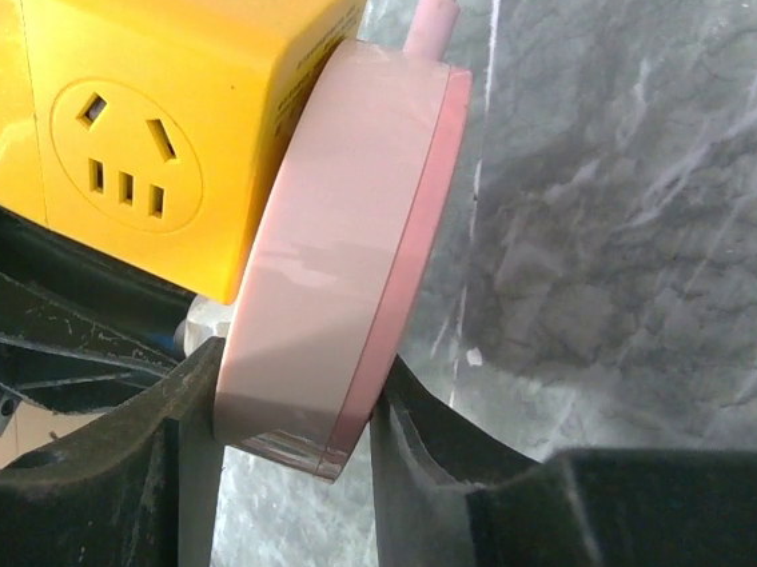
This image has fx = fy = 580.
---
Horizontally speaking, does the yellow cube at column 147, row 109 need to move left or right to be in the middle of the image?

Right.

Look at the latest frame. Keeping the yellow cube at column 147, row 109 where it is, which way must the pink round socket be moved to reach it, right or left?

Left.

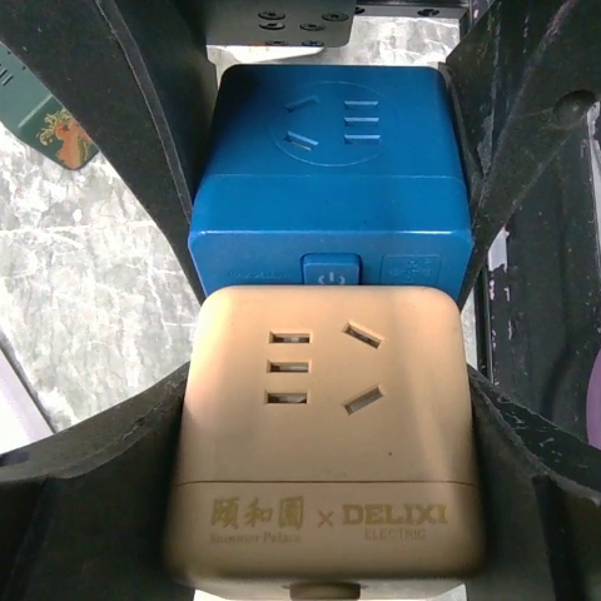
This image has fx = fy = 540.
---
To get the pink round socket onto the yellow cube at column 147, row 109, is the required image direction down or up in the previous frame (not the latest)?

Up.

